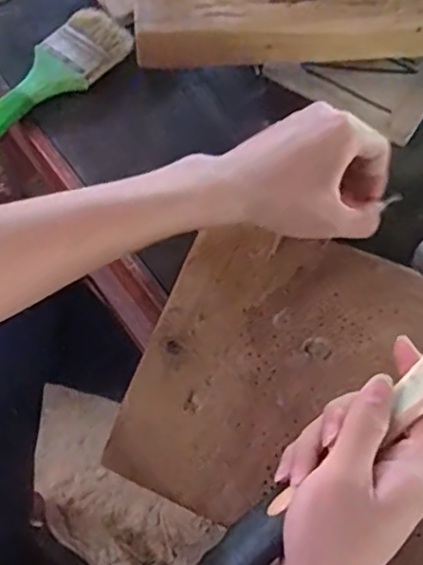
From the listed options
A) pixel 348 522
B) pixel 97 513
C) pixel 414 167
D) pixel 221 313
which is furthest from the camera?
pixel 97 513

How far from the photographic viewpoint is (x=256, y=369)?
0.417 meters

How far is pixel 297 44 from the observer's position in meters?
0.495

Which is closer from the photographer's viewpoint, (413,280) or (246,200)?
(246,200)

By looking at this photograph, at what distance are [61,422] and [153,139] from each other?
2.191 feet

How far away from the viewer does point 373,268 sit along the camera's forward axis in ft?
1.499

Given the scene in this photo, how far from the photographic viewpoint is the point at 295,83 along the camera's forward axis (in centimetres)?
54.9

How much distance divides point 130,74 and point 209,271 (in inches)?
8.45

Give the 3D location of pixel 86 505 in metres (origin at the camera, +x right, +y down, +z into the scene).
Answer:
(-0.218, 0.390, 1.027)

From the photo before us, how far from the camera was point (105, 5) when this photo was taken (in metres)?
0.561

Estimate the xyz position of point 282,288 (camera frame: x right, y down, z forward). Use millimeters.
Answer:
(52, 5, 445)

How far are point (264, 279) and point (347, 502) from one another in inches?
7.03

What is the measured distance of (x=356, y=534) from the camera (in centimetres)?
31.3

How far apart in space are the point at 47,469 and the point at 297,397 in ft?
2.513

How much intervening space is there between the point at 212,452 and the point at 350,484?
0.347ft

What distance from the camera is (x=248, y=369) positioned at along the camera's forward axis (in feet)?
1.366

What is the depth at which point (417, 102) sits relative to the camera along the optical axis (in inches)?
20.89

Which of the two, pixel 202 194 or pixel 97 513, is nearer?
pixel 202 194

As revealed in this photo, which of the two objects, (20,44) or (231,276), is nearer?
(231,276)

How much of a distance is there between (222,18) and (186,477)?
0.343 metres

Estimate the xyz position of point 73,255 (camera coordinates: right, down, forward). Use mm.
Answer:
(-88, -17, 381)

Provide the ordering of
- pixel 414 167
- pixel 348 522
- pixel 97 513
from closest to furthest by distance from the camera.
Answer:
1. pixel 348 522
2. pixel 414 167
3. pixel 97 513

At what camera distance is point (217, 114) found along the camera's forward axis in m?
0.570
